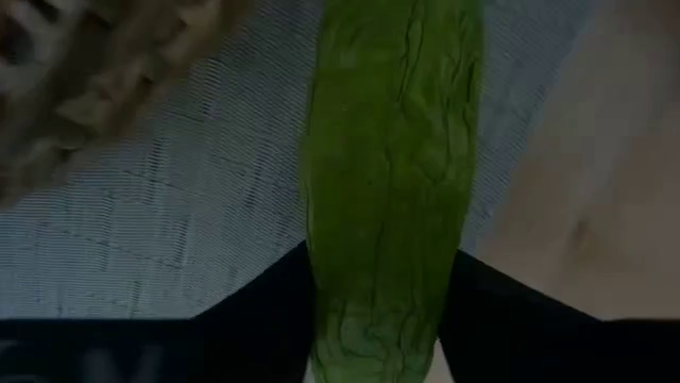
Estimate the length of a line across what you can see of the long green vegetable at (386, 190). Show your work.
Physical size ≈ 3.4 cm
Edges: (303, 184), (469, 196)
Apparent size = √((469 − 303)² + (196 − 184)²) = 166 px
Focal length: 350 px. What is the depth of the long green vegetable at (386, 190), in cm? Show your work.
Depth = focal length × physical size ÷ apparent size = 350 × 3.4 ÷ 166 = 7.2 cm
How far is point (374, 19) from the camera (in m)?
0.062
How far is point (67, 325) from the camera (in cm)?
3.4
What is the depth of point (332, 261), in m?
0.073
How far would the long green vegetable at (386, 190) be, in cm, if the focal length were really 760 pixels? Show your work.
Depth = focal length × physical size ÷ apparent size = 760 × 3.4 ÷ 166 = 15.6 cm
